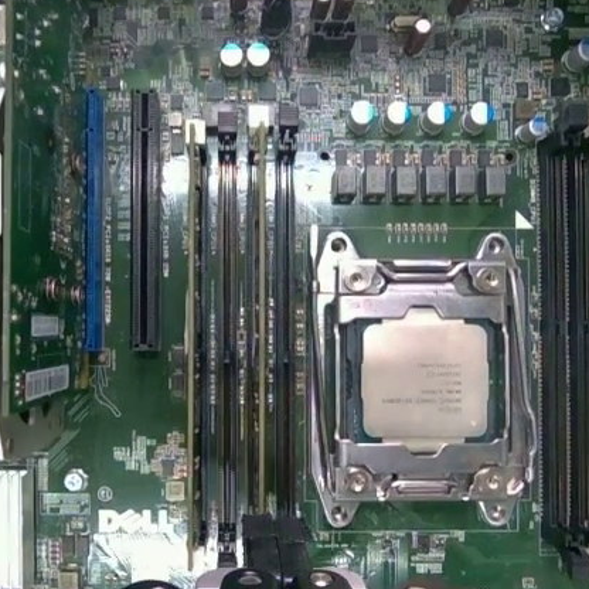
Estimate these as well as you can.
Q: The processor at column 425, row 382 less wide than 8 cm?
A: Yes.
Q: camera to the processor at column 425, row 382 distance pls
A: That's 19 cm.
